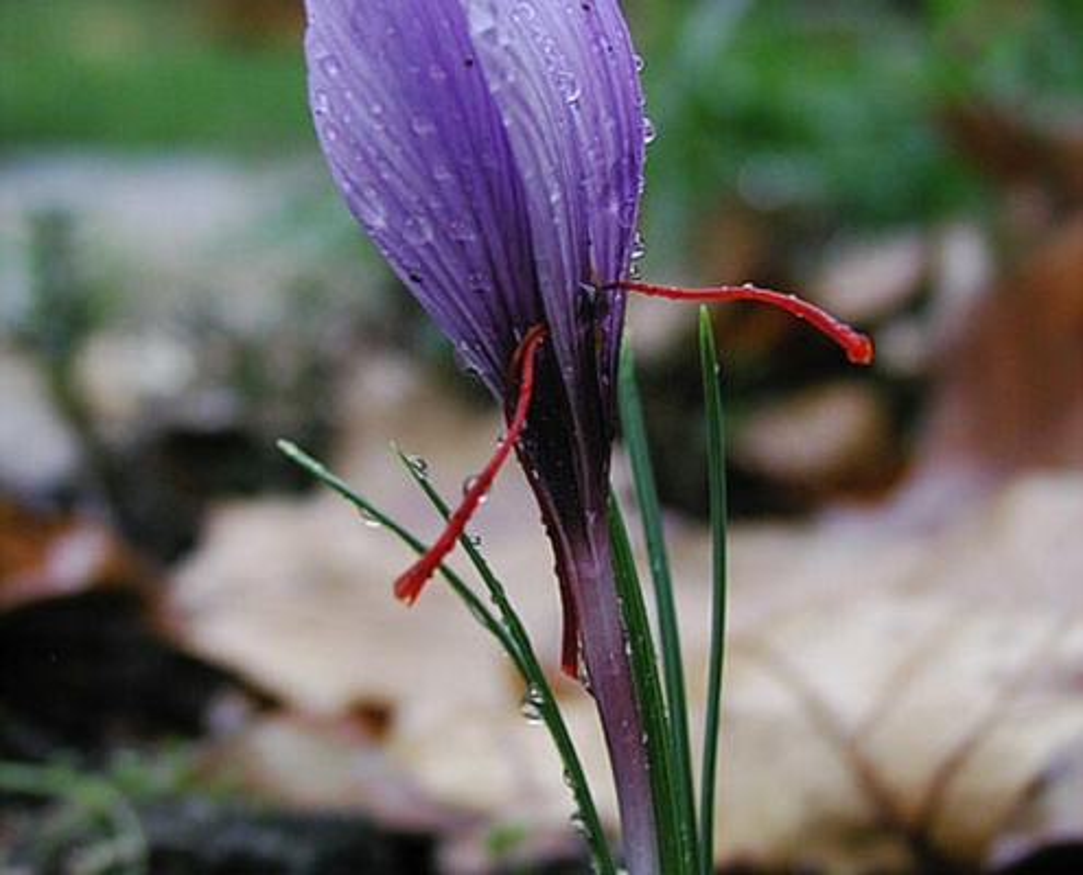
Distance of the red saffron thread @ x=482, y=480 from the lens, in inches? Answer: Approximately 8.9 inches.
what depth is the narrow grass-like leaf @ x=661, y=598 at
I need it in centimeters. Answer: Approximately 26.2 centimeters.
